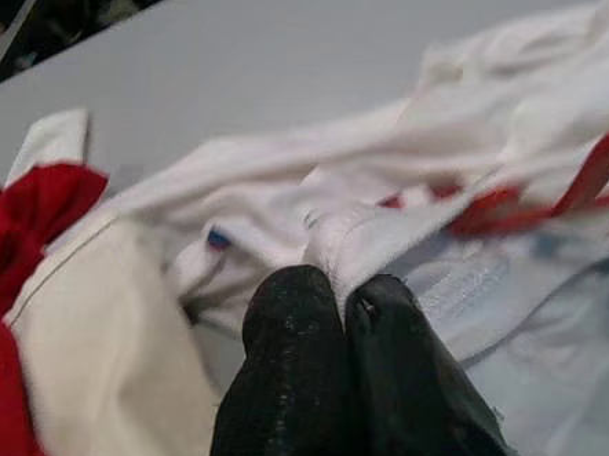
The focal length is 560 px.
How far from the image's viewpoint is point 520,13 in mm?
298

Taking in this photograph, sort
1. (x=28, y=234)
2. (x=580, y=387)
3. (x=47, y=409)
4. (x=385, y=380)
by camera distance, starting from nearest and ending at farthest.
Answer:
(x=385, y=380) → (x=580, y=387) → (x=47, y=409) → (x=28, y=234)

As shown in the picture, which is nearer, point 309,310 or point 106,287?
point 309,310

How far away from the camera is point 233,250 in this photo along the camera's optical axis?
253mm

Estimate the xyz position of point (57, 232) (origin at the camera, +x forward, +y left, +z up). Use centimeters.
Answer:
(35.0, 15.7, -0.3)

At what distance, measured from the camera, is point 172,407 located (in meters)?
0.203

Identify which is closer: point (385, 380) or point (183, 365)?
point (385, 380)

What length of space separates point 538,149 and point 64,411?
0.209 m

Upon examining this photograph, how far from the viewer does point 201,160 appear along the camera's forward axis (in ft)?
0.894

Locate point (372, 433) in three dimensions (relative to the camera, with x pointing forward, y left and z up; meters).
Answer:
(0.059, -0.007, -0.022)

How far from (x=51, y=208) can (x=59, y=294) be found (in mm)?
117

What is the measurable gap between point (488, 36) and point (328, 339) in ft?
0.787

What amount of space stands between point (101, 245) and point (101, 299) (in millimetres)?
33

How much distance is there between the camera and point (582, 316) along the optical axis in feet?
0.652

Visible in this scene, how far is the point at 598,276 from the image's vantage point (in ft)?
0.670

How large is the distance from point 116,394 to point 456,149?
0.164 metres

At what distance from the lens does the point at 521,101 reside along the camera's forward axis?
227 mm

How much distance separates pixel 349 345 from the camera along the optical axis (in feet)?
0.238

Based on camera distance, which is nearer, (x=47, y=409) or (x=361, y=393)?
(x=361, y=393)

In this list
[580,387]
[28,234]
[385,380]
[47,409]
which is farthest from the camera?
[28,234]

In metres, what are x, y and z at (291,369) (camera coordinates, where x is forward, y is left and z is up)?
(0.063, 0.002, -0.016)

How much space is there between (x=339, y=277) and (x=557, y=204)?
12.6 centimetres

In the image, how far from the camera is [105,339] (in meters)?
0.224
